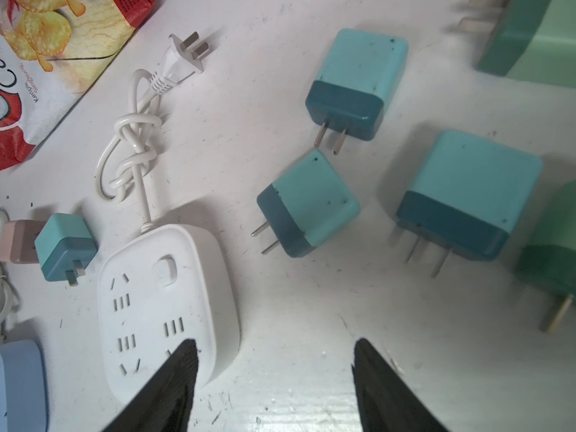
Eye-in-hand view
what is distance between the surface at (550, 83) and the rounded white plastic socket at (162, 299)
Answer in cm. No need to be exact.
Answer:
~23 cm
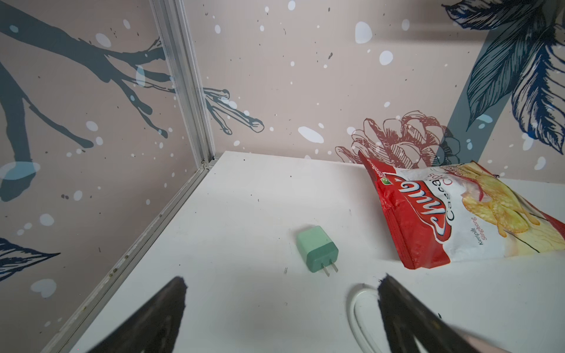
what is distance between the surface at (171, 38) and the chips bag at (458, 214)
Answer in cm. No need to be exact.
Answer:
~56 cm
